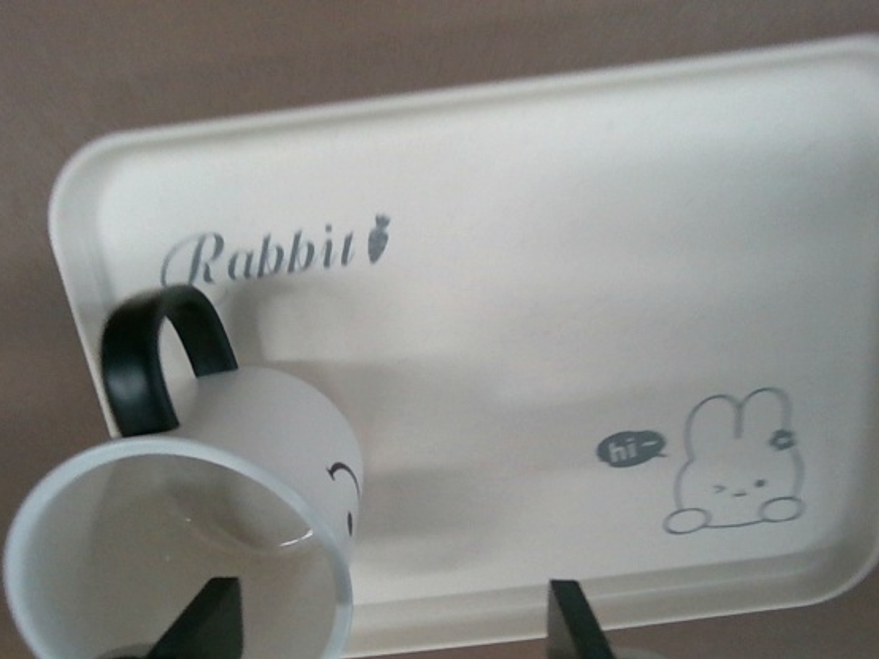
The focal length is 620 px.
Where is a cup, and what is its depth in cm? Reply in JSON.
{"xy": [175, 524], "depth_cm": 24.2}
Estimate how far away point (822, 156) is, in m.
0.21
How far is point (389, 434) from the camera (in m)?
0.25
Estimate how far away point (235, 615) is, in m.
0.15
